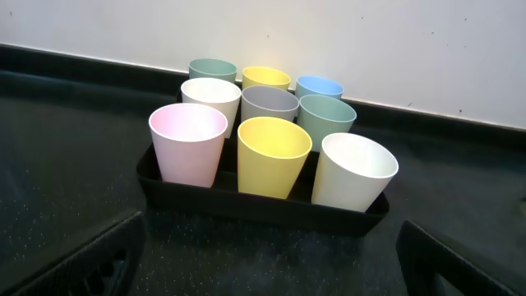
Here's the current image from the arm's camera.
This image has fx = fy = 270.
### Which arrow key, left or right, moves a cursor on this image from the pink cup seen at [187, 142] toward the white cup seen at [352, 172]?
right

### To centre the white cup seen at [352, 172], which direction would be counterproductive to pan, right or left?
left

